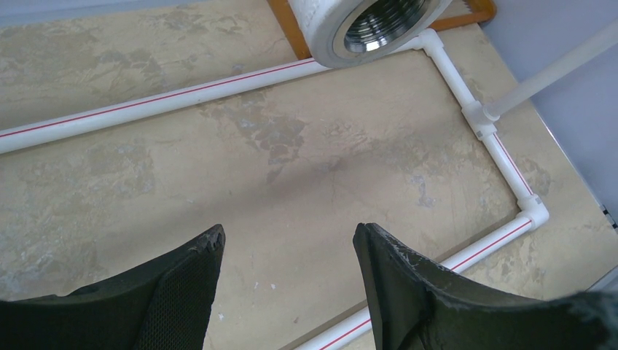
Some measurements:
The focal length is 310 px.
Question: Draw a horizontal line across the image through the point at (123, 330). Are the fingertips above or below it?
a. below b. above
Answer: b. above

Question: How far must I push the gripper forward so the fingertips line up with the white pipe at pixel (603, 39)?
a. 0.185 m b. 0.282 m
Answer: b. 0.282 m

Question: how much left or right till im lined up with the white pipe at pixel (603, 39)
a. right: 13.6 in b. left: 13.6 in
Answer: a. right: 13.6 in

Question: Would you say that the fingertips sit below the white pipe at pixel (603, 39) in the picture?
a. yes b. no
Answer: a. yes

